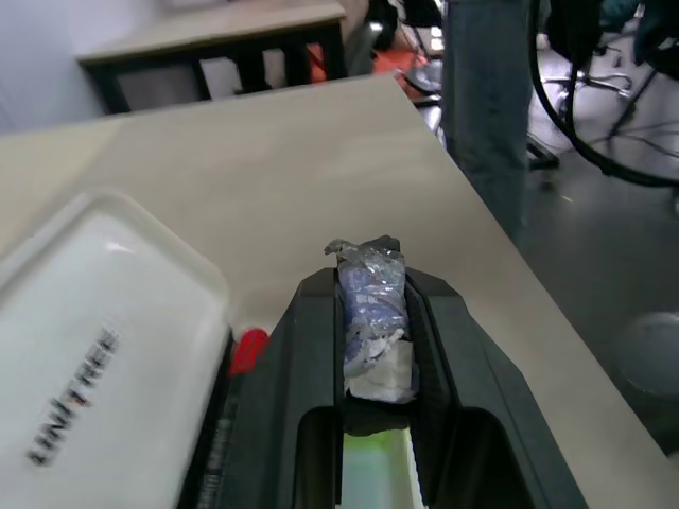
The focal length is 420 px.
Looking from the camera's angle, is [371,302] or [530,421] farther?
[371,302]

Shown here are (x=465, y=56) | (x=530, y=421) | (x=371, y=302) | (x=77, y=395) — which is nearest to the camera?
(x=530, y=421)

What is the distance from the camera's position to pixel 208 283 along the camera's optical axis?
20.9 cm

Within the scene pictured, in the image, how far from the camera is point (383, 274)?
0.092 meters

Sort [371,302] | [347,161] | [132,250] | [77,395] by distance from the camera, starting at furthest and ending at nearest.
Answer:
1. [347,161]
2. [132,250]
3. [77,395]
4. [371,302]

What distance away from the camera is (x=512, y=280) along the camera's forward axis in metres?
0.233

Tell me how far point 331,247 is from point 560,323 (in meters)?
0.150

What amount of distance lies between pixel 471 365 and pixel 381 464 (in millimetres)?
105

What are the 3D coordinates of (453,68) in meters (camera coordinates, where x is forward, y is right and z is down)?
(0.877, 0.250, -0.401)

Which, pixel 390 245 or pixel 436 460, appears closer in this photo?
pixel 436 460

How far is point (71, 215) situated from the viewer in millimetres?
161

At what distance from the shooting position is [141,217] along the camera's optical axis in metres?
0.188

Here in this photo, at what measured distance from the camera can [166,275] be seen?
0.191 meters

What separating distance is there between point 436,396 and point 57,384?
124mm

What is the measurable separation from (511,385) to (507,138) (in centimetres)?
93.5

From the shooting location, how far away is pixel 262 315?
0.760 feet

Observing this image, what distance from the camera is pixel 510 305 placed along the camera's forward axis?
0.218 meters

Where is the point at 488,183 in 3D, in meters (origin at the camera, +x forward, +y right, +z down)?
(0.930, 0.342, -0.164)

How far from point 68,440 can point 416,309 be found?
4.56 inches

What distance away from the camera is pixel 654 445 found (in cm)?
15.0

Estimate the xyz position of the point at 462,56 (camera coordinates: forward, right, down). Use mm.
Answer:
(853, 261, -414)

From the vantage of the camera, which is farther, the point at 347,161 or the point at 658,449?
the point at 347,161

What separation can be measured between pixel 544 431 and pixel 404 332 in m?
0.027
